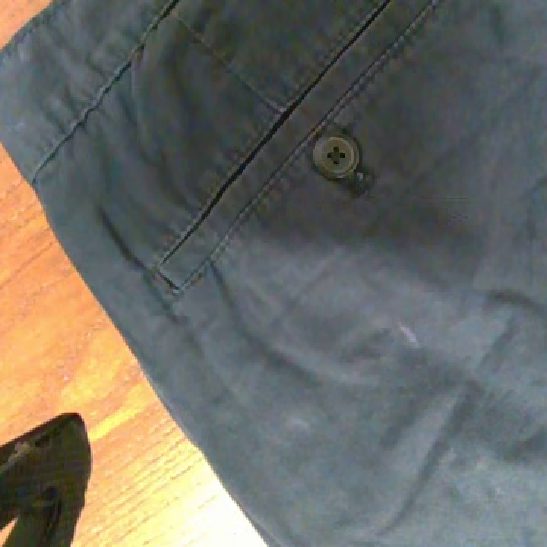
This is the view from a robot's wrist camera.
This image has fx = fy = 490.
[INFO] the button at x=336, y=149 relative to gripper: 3 mm right, 40 mm up and 95 mm forward
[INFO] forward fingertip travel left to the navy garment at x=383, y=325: 72 mm
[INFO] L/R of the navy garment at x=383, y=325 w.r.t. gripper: Right
